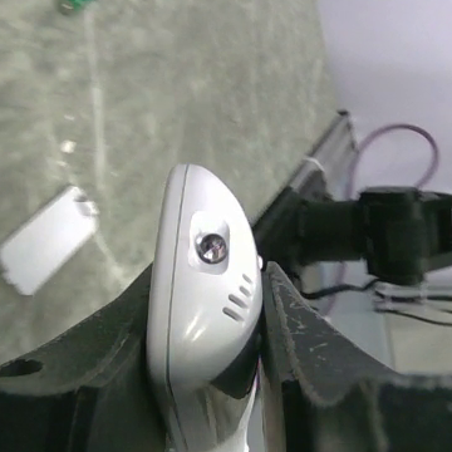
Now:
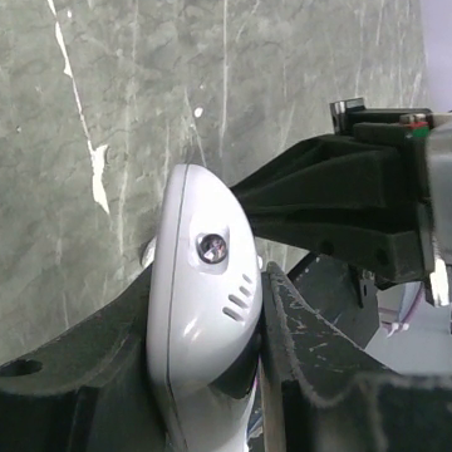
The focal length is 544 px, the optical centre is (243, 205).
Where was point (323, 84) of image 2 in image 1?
[214, 89]
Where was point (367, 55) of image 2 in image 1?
[261, 51]
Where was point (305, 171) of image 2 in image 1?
hidden
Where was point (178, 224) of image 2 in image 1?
moved
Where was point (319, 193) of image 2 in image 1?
hidden
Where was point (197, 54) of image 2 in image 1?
[59, 82]
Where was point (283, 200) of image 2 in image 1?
hidden
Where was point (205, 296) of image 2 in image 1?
moved
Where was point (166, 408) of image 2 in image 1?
on the gripper
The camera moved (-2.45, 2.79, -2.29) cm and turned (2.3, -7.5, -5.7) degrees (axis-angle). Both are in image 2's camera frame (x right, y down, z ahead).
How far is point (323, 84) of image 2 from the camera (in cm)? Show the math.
Same point in image 1: (214, 89)
Lens distortion: small
With the camera's turn undone = (214, 89) rotated by (-2.3, 7.5, 5.7) degrees = (296, 113)
Disparity in y = 113 - 84 = 29 px
Pixels from centre = 113 - 205 = -92 px
Depth = (focal length × move down - pixels from centre × move ahead) / disparity = (544 × 2.79 - (-92) × (-2.29)) / 29 = (1517.76 - 210.68) / 29 = 1307.08 / 29 = 45.1 cm
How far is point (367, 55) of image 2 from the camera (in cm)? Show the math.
Same point in image 1: (261, 51)
Lens distortion: small
With the camera's turn undone = (261, 51) rotated by (-2.3, 7.5, 5.7) degrees = (347, 78)
Disparity in y = 78 - 55 = 23 px
Pixels from centre = 78 - 205 = -127 px
Depth = (focal length × move down - pixels from centre × move ahead) / disparity = (544 × 2.79 - (-127) × (-2.29)) / 23 = (1517.76 - 290.83) / 23 = 1226.93 / 23 = 53.3 cm
